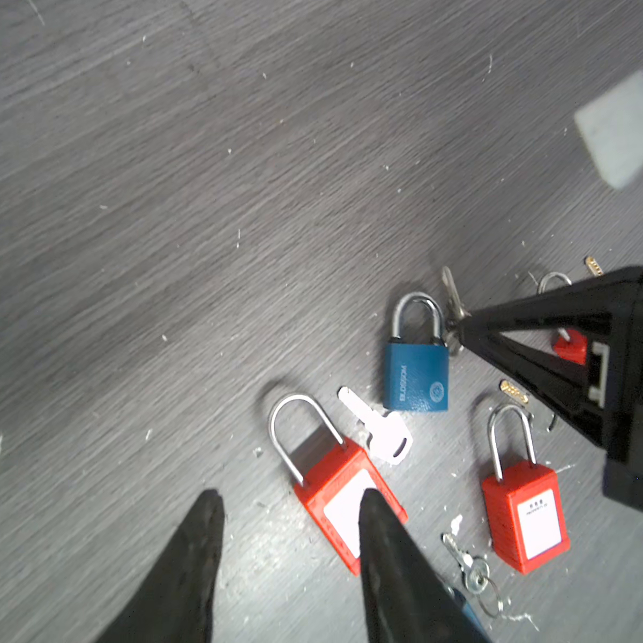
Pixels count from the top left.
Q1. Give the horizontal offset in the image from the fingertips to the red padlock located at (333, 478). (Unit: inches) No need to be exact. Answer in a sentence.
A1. The sideways correction needed to align the end effector with the red padlock located at (333, 478) is 1in right.

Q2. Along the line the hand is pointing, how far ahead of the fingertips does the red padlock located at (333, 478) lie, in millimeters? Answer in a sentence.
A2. In the gripper's forward direction, the gap from the tips to the red padlock located at (333, 478) measures 58mm.

